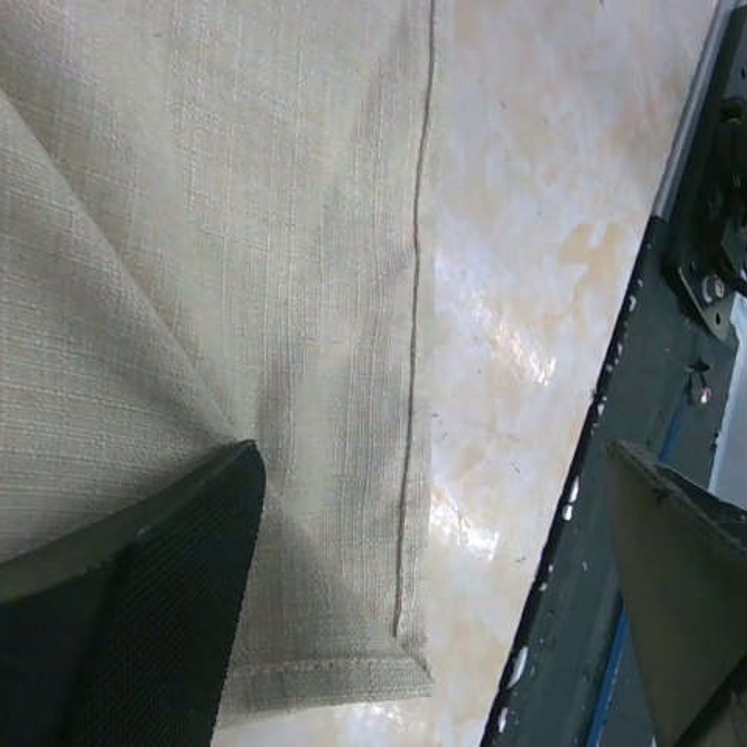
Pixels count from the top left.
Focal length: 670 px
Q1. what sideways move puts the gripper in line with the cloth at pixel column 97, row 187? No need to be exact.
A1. For the cloth at pixel column 97, row 187: 0.06 meters to the left.

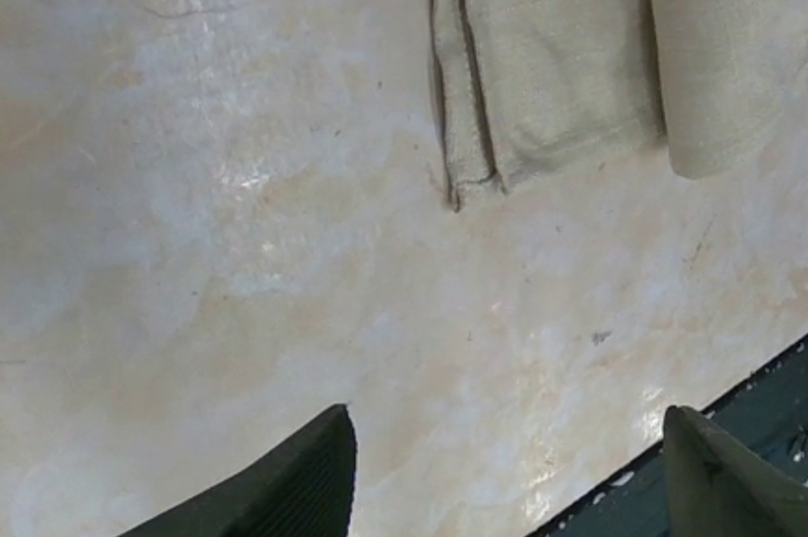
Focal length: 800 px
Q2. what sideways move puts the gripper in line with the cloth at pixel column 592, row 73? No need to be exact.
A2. For the cloth at pixel column 592, row 73: 0.03 meters to the right.

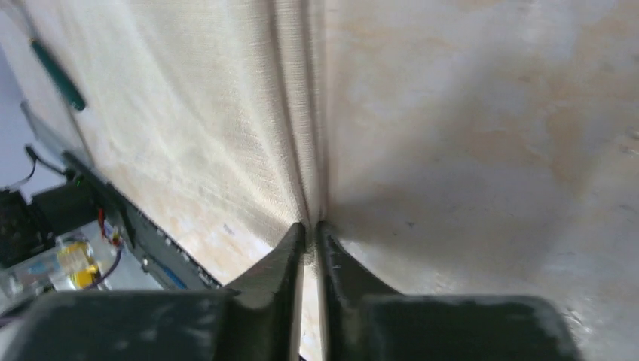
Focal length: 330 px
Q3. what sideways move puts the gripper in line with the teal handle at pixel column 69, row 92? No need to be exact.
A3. For the teal handle at pixel column 69, row 92: 0.24 meters to the left.

